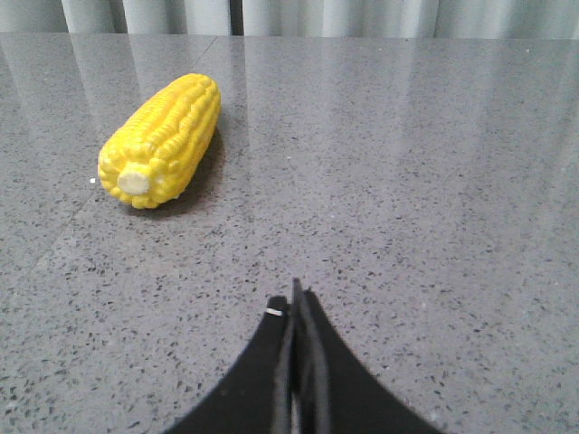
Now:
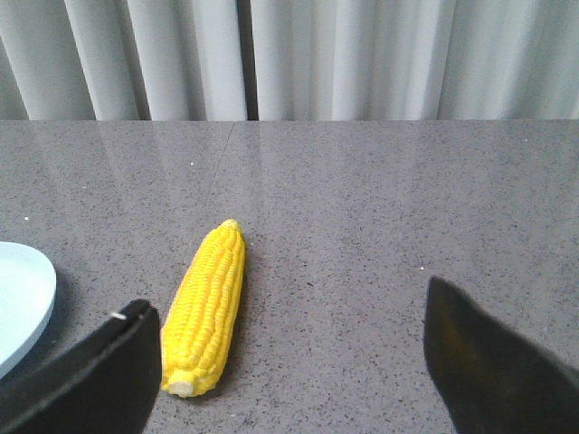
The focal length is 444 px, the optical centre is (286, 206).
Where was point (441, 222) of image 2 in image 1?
[442, 99]
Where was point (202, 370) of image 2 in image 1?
[160, 160]
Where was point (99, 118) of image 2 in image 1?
[71, 31]
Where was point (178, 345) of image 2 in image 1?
[131, 134]
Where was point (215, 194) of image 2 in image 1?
hidden
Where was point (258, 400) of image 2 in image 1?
[229, 216]
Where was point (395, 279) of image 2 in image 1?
[391, 135]
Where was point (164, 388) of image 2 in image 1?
[114, 194]
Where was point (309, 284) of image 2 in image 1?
[294, 138]
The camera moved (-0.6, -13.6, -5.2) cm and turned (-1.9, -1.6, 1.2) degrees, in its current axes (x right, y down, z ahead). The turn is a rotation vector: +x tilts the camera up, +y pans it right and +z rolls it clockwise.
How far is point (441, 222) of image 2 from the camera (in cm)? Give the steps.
Match in image 1: (442, 99)
Lens distortion: small
With the camera's turn undone = (442, 99) rotated by (1.9, 1.6, -1.2) degrees = (455, 79)
Shift in y = 79 - 222 = -143 px
Pixels from centre = 79 - 206 = -127 px
Depth = (focal length * move down - pixels from centre * move ahead) / shift = (444 * (-13.6) - (-127) * (-5.2)) / (-143) = (-6038.4 - 660.4) / (-143) = -6698.8 / (-143) = 46.8 cm
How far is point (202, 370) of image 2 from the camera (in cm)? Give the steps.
Match in image 1: (160, 160)
Lens distortion: small
With the camera's turn undone = (160, 160) rotated by (1.9, 1.6, -1.2) degrees = (172, 148)
Shift in y = 148 - 370 = -222 px
Pixels from centre = 148 - 206 = -58 px
Depth = (focal length * move down - pixels from centre * move ahead) / shift = (444 * (-13.6) - (-58) * (-5.2)) / (-222) = (-6038.4 - 301.6) / (-222) = -6340 / (-222) = 28.6 cm
